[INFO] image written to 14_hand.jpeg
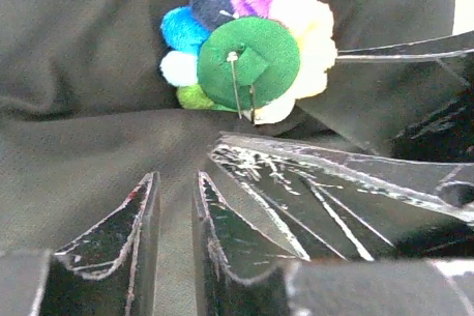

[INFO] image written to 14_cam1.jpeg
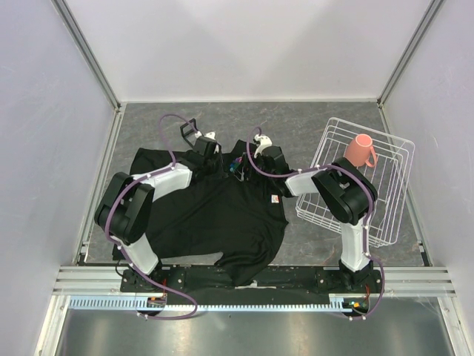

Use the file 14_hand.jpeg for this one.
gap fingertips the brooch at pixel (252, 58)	5.6 cm
